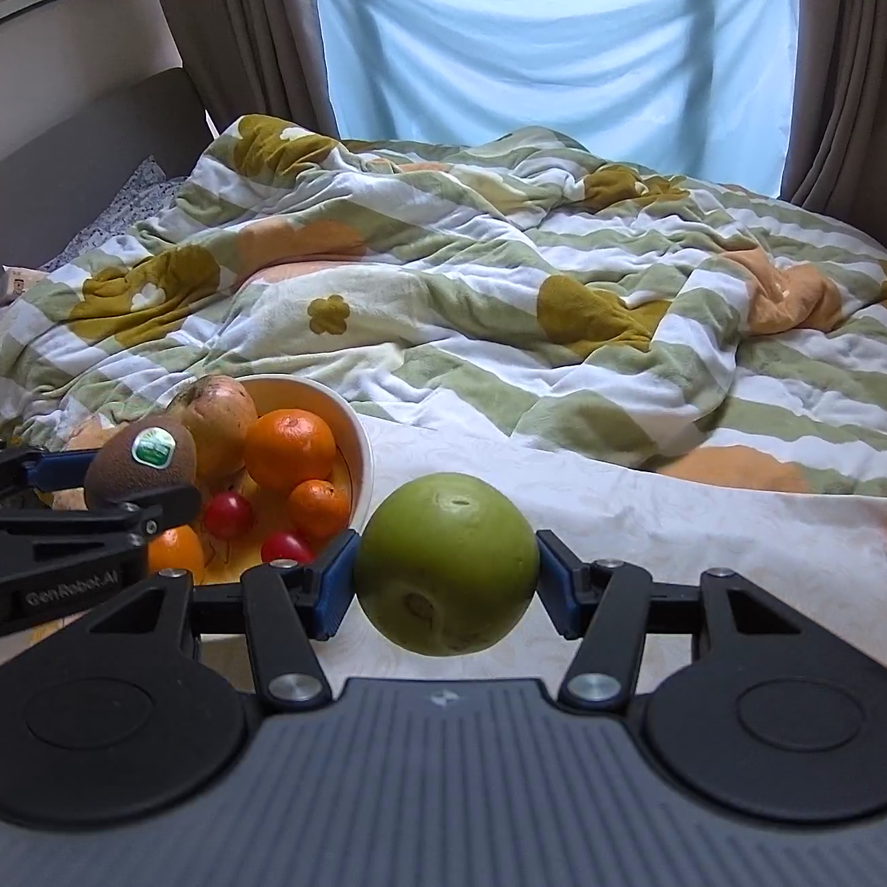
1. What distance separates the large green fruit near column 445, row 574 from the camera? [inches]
Around 4.1 inches.
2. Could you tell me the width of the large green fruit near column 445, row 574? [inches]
Around 1.6 inches.
